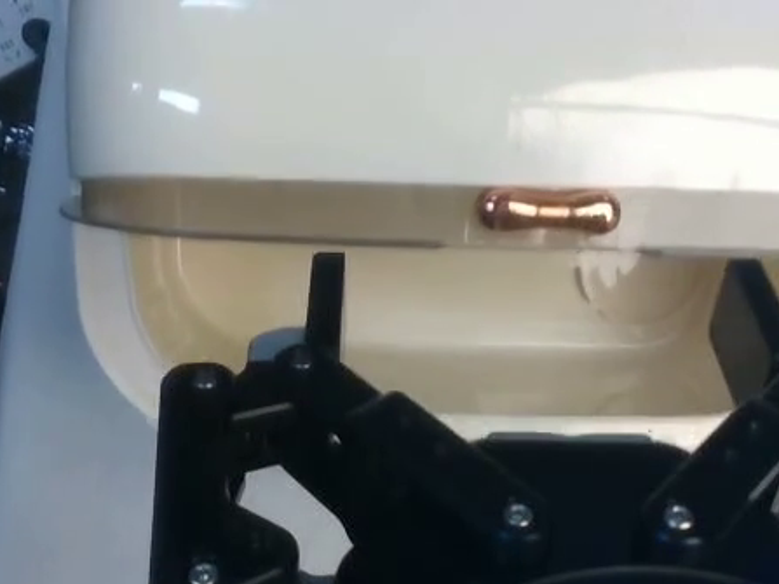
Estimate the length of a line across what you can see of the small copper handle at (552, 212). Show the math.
Real span ~ 4.4 cm
Opposite edges: (478, 212), (619, 212)
Span in the image = 619 - 478 = 141 px
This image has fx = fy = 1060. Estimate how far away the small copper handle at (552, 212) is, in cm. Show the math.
Distance = focal length * real span / span in the image = 1060 * 4.4 / 141 = 33.1 cm
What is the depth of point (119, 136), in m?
0.327
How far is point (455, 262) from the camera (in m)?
0.600
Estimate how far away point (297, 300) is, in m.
0.601
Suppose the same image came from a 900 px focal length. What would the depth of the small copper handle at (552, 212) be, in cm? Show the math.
Distance = focal length * real span / span in the image = 900 * 4.4 / 141 = 28.1 cm
